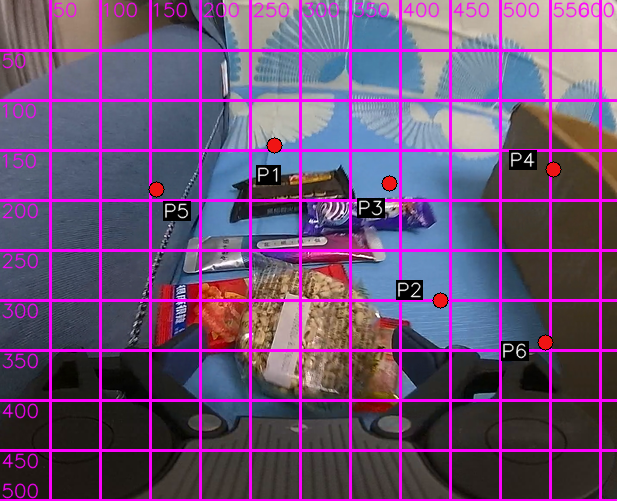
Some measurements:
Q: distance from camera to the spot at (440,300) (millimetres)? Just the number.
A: 238
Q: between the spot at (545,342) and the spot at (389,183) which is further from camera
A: spot at (389,183)
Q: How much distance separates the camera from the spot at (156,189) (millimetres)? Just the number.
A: 207
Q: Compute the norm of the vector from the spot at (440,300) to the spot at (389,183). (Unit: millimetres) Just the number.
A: 162
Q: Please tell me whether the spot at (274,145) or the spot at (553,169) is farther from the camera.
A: spot at (274,145)
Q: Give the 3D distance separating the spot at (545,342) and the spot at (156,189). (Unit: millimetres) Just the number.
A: 327
